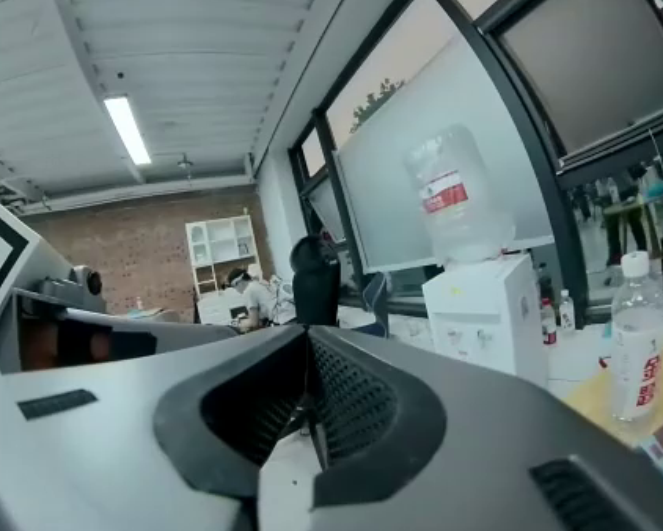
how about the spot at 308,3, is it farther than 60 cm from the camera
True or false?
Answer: true
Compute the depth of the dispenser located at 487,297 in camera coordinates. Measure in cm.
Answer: 63
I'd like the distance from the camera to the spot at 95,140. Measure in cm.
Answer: 174
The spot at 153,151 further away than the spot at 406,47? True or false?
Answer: true
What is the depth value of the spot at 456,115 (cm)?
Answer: 112
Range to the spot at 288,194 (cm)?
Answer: 319
